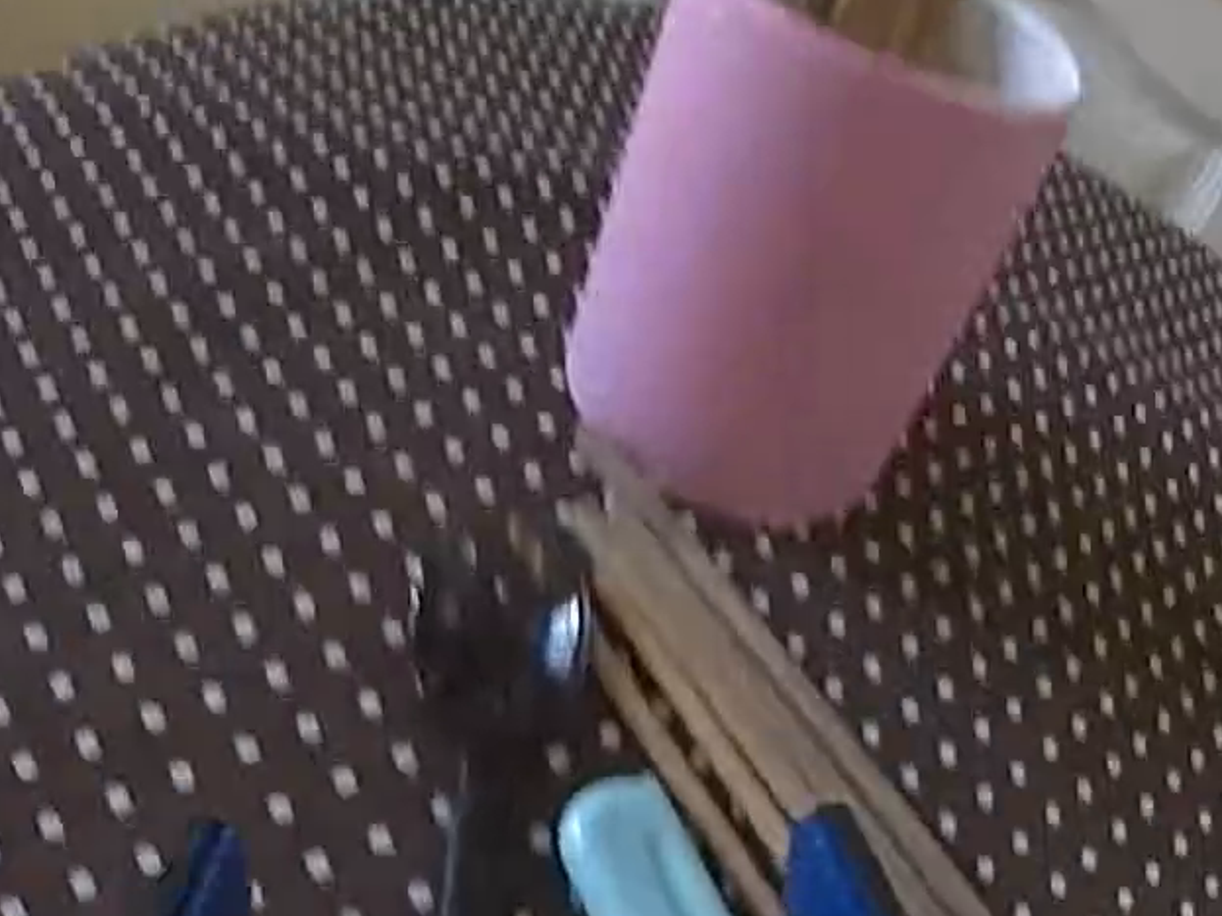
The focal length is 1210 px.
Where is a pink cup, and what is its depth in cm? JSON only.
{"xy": [813, 218], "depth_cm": 20.3}
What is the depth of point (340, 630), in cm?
21.6
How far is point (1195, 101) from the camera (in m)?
0.61
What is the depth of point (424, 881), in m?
0.19
